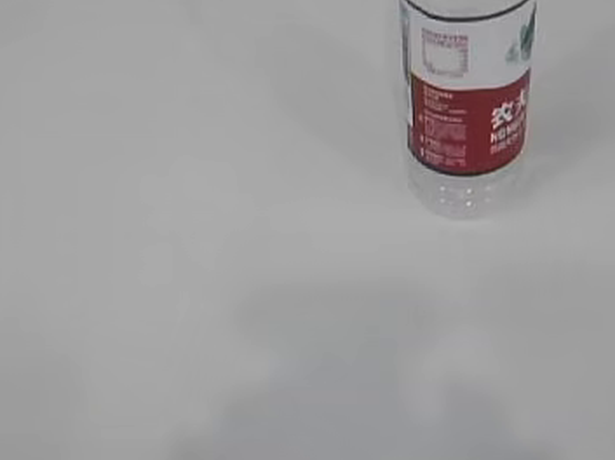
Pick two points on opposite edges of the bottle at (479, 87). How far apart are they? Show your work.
True size ≈ 5.9 cm
Opposite edges: (405, 87), (528, 87)
Apparent size = 528 - 405 = 123 px
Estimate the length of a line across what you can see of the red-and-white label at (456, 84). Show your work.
True size ≈ 5.8 cm
Opposite edges: (405, 85), (527, 84)
Apparent size = sqrt((527 - 405)^2 + (85 - 84)^2) = 122 px
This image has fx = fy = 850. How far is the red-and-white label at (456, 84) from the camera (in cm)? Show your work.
Depth = focal length * true size / apparent size = 850 * 5.8 / 122 = 40.4 cm
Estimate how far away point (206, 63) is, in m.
0.566
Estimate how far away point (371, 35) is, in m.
0.569
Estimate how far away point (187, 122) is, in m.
0.535
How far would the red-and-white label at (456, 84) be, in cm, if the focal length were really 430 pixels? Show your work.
Depth = focal length * true size / apparent size = 430 * 5.8 / 122 = 20.4 cm
